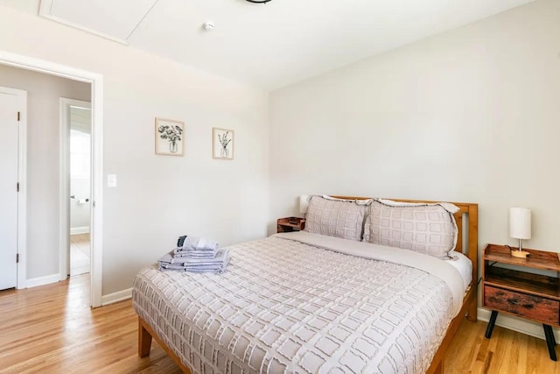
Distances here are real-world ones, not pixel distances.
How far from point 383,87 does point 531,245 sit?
1.85m

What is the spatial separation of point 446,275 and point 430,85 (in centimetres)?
172

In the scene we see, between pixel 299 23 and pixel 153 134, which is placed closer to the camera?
pixel 299 23

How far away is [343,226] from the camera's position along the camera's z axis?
248 cm

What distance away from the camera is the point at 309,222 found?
2.78m

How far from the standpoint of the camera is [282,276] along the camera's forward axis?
1.61 m

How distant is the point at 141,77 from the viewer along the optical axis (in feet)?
8.80

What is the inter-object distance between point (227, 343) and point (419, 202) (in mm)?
2124

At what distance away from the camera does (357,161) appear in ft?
9.68

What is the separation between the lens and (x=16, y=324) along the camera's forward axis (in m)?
2.10

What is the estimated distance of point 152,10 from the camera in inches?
80.3

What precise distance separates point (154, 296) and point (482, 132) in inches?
106

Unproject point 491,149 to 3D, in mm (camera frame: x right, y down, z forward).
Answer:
(1717, -306, 2133)

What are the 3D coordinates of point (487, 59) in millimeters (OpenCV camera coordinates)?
(1701, -1038, 2148)

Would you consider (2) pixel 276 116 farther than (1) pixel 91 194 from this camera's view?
Yes

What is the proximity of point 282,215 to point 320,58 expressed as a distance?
2095 millimetres

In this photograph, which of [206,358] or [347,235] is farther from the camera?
[347,235]

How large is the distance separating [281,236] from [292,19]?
1.95 m

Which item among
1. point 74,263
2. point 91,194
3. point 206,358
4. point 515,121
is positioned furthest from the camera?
point 74,263

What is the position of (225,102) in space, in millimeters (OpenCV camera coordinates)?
(-713, -1094, 3420)

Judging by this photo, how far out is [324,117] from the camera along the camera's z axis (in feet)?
10.7

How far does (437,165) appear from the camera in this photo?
2395 millimetres

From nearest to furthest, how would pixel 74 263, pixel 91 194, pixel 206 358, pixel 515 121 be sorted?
pixel 206 358, pixel 515 121, pixel 91 194, pixel 74 263
